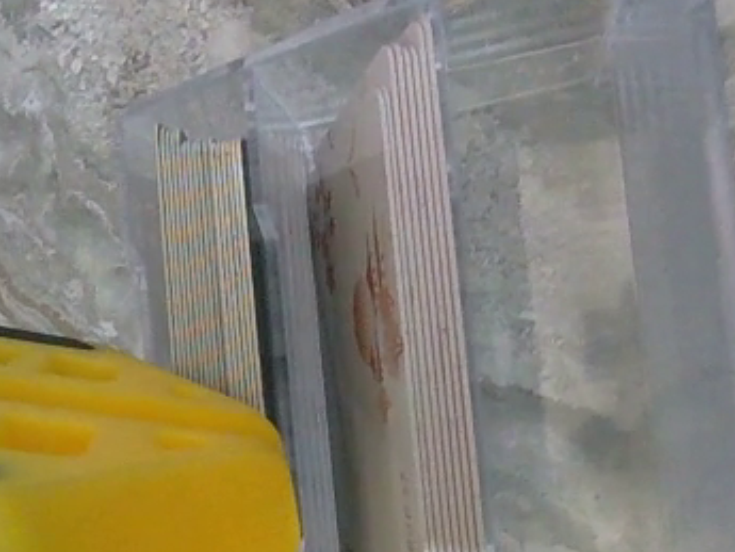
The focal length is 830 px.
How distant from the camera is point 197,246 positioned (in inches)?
4.98

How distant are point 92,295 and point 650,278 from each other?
0.136 meters

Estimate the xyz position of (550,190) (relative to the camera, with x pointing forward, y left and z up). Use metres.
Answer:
(0.160, -0.035, 0.016)

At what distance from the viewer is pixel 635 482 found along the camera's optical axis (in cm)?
14.9

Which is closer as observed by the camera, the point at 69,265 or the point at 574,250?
the point at 574,250

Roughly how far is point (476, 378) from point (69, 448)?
93mm

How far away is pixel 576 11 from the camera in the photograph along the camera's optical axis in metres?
0.159

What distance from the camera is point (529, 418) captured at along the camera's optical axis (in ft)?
0.520

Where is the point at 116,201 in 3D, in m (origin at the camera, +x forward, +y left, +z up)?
(0.209, 0.063, 0.019)

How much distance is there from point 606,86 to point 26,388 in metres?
0.113

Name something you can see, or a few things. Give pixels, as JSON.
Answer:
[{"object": "thin pale cards", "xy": [395, 350]}, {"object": "transparent plastic box", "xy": [680, 241]}]

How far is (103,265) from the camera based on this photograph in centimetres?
21.0

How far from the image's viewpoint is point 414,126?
0.111 meters

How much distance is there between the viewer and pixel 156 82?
20.5 centimetres

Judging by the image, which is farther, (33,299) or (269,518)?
(33,299)

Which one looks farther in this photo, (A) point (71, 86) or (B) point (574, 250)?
(A) point (71, 86)

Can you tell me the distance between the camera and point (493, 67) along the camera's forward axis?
16.6cm

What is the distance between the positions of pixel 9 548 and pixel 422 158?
6.8cm
